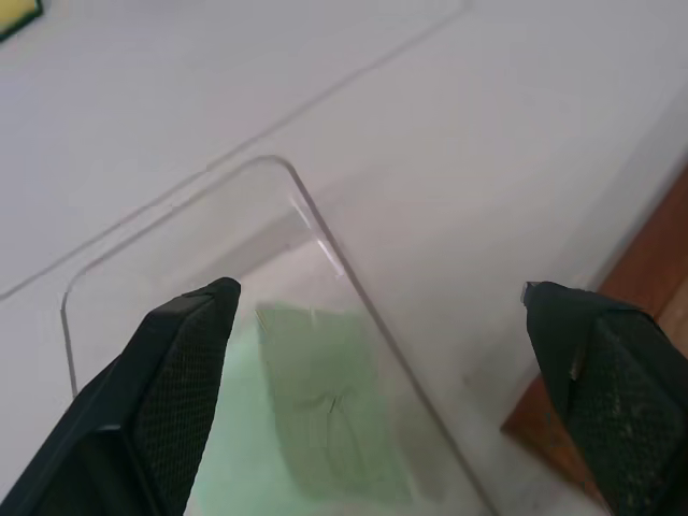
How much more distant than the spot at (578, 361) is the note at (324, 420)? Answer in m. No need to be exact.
0.09
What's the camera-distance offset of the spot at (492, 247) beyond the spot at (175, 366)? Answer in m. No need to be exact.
0.11
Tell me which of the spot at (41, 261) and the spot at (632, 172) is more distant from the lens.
spot at (41, 261)
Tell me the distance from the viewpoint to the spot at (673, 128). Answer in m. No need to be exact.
0.17
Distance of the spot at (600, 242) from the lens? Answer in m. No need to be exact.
0.16
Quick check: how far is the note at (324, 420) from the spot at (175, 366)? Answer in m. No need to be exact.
0.11
